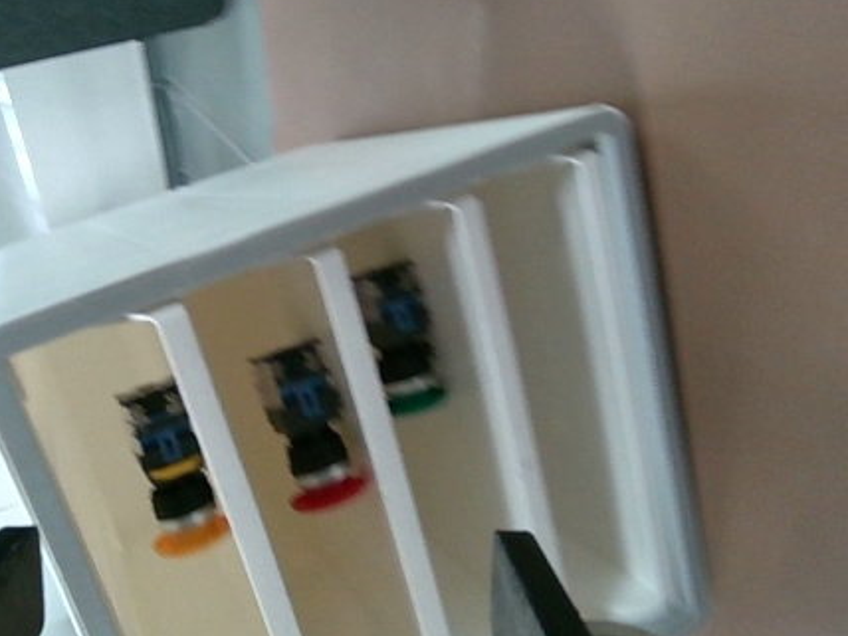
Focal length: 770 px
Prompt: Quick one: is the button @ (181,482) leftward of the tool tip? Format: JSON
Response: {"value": true}

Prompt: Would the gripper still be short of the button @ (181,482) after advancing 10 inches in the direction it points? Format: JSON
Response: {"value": false}

